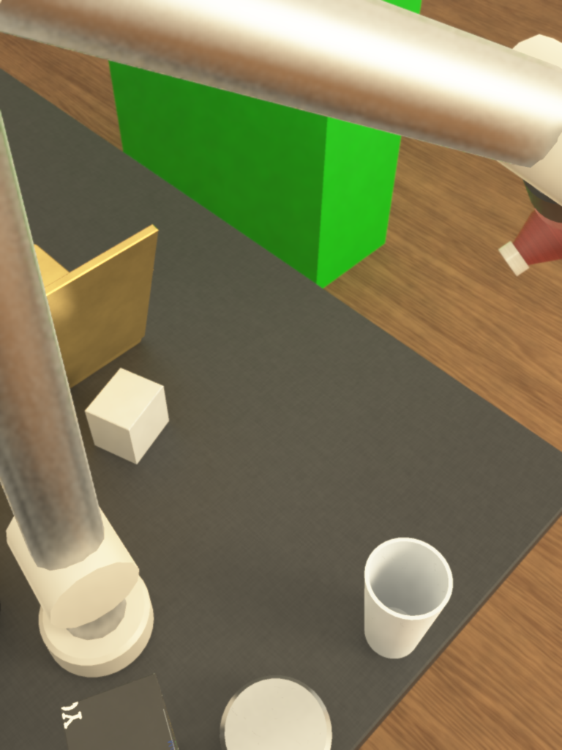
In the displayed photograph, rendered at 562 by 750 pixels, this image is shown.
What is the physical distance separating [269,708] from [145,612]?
0.421 feet

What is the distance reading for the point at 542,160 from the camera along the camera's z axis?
42.0cm

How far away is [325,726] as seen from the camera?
60.2cm

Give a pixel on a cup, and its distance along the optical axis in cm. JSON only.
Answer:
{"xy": [403, 591], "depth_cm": 67.3}

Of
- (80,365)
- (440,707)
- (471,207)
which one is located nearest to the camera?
(80,365)

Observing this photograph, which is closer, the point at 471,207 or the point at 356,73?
the point at 356,73

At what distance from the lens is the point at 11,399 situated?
40.5cm

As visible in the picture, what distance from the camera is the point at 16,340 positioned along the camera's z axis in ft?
1.243

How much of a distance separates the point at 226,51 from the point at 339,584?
51.5cm

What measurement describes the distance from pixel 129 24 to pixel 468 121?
17.0cm

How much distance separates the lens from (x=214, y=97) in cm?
169.1

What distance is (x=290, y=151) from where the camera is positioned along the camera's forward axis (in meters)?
1.607

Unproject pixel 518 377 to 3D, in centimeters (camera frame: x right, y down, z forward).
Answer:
(50.2, 0.5, 168.3)

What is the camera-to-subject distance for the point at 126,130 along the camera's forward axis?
2039mm

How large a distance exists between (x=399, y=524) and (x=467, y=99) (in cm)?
46.7

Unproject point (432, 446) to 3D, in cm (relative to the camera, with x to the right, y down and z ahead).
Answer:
(15.4, 7.2, 80.8)

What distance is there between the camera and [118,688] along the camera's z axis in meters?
0.497

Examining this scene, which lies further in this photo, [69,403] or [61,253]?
[61,253]
